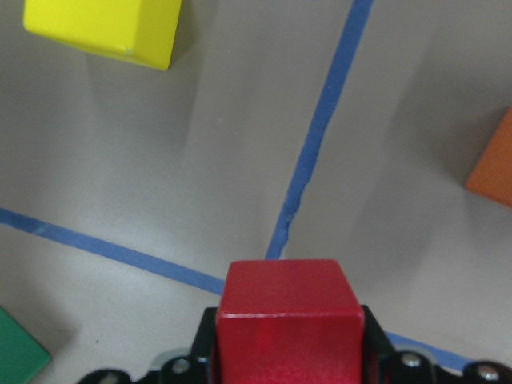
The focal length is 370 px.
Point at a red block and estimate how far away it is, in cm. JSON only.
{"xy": [290, 318], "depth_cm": 12.2}
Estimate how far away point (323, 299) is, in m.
0.132
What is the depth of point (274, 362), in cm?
12.5
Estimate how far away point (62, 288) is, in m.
0.227
